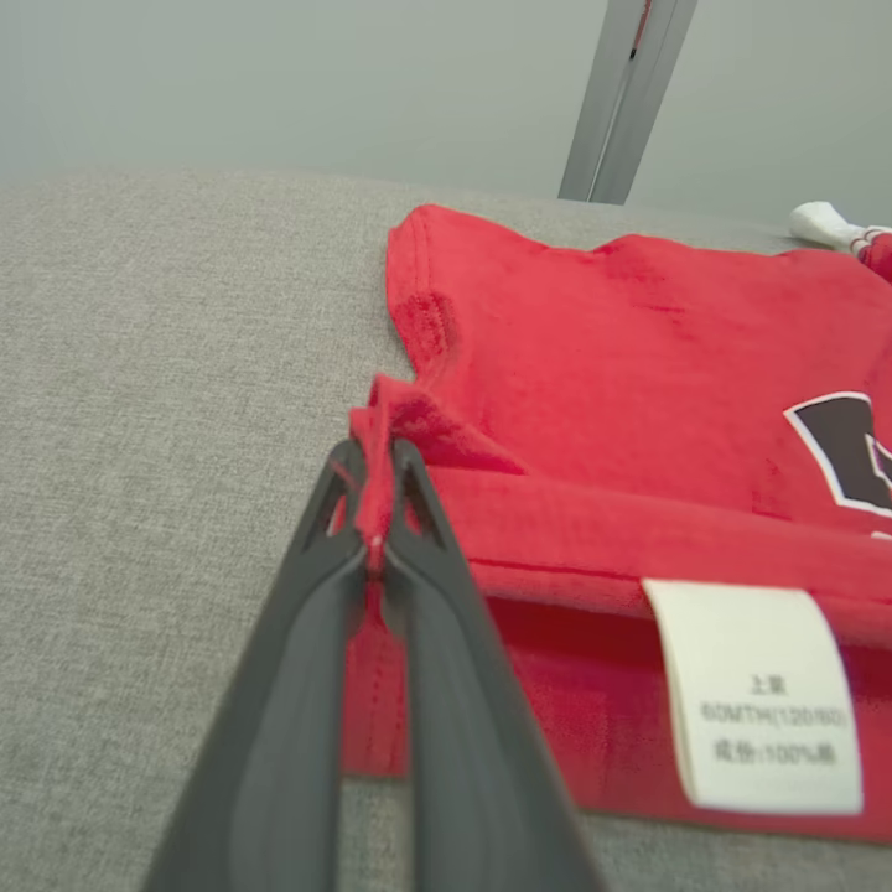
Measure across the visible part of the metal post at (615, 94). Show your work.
Physical size ~ 7.3 cm
Edges: (587, 85), (658, 109)
Size in the image = sqrt((658 - 587)**2 + (109 - 85)**2) = 75 px
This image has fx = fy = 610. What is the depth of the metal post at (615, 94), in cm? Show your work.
Distance from the camera = focal length * physical size / size in the image = 610 * 7.3 / 75 = 59.4 cm
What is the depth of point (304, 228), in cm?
30.0
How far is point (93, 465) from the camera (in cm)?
18.3
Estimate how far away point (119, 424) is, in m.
0.196
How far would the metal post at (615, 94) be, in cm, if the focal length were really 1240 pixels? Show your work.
Distance from the camera = focal length * physical size / size in the image = 1240 * 7.3 / 75 = 120.7 cm
